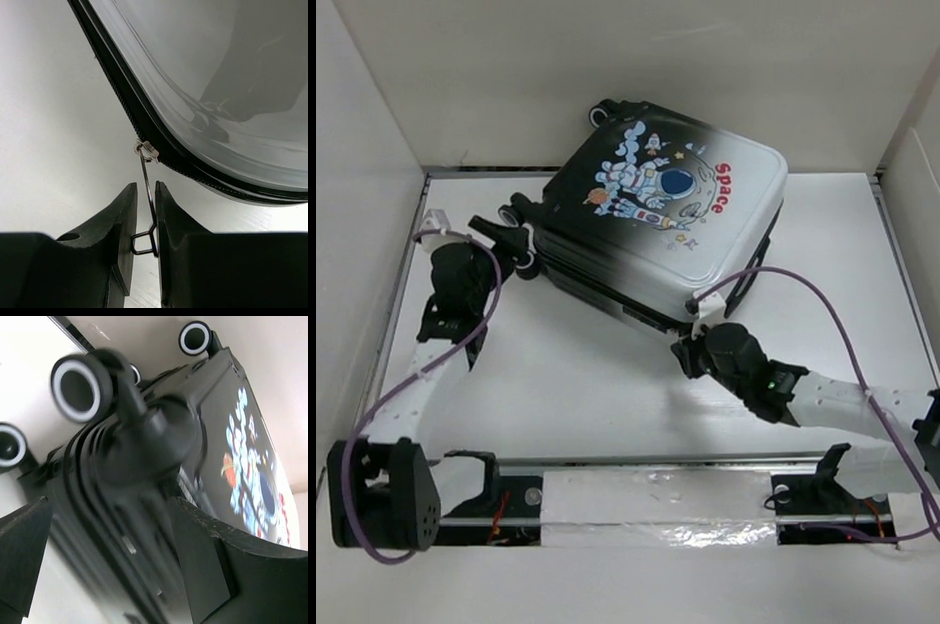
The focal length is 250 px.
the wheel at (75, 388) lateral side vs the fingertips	Left.
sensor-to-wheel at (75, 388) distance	189 millimeters.
